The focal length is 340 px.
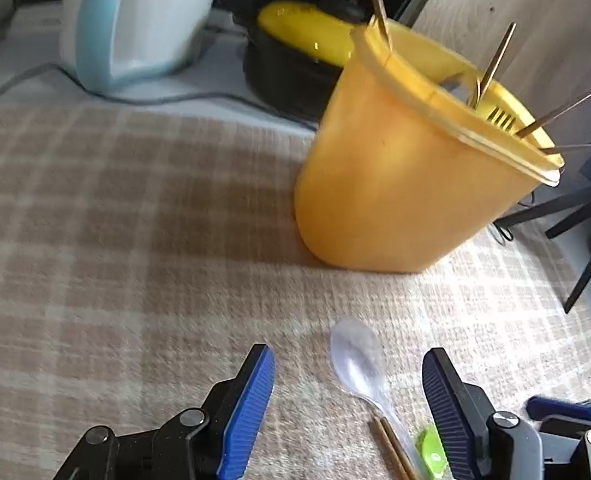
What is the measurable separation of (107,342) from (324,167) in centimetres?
15.9

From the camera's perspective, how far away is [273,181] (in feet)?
0.870

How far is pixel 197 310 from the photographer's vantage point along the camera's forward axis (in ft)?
0.605

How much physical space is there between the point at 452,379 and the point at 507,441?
1.19 inches

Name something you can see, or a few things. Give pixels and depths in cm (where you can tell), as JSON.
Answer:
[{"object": "tall yellow plastic utensil holder", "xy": [399, 185], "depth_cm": 16.3}, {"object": "worktop", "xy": [72, 229], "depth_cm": 18.2}, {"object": "clear plastic spoon", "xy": [361, 360]}]

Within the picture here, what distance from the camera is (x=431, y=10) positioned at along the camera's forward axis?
33.0 cm

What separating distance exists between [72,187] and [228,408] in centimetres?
20.2

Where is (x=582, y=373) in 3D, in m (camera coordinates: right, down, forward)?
(0.333, 0.153, 0.264)

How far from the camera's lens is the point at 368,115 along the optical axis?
0.490ft

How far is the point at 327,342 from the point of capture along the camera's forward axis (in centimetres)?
19.9

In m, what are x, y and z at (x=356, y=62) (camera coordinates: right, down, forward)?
(0.028, -0.092, 0.154)

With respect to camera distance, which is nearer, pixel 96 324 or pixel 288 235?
pixel 96 324

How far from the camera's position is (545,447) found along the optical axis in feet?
0.175

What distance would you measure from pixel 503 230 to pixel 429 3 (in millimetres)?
309

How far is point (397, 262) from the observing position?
9.27 inches

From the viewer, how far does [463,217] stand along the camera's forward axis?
0.188 metres

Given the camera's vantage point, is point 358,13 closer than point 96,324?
No

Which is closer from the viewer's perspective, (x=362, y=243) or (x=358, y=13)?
(x=362, y=243)
